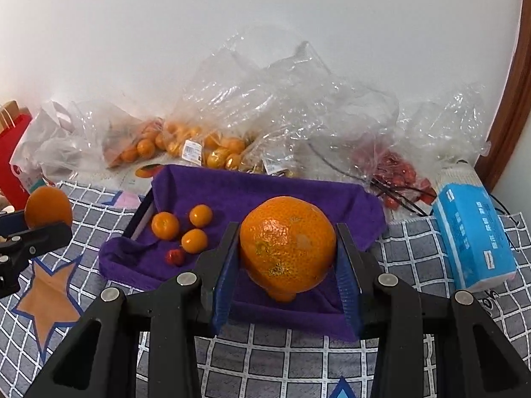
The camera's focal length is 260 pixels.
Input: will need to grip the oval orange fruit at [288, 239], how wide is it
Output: Something like 40 mm.
